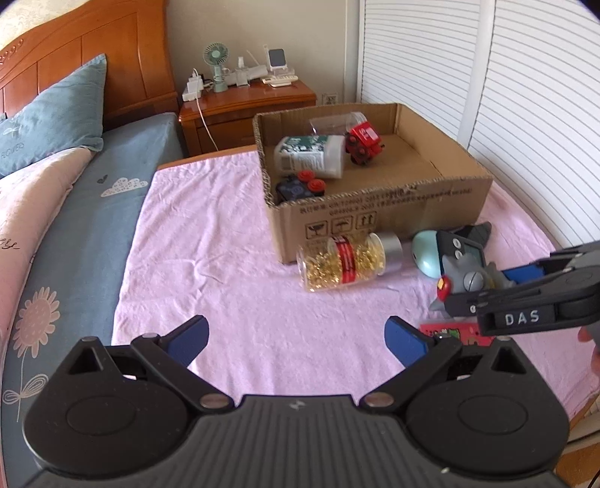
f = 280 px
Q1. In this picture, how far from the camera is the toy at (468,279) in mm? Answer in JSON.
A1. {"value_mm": 185}

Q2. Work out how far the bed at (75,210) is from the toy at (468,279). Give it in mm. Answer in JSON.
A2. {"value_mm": 759}

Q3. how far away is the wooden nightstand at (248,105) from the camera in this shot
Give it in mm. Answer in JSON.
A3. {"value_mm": 826}

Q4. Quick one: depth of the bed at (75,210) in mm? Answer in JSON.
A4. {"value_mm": 519}

